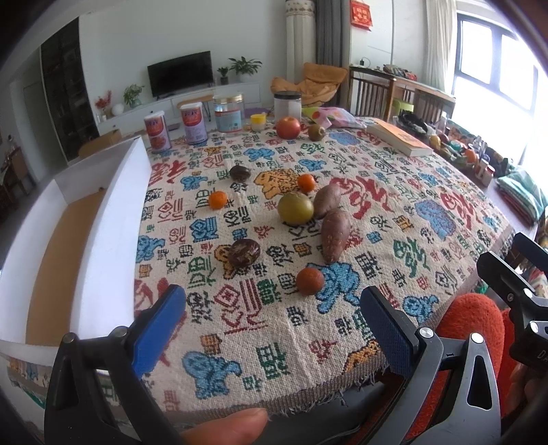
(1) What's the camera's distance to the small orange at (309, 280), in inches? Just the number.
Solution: 8.9
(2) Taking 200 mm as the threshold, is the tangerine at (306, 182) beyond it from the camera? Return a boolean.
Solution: True
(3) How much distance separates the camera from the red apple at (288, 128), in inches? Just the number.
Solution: 20.9
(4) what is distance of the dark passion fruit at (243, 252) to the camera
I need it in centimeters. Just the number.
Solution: 25.4
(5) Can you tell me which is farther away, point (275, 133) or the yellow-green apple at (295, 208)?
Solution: point (275, 133)
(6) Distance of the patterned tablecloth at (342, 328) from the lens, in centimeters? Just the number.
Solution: 20.6
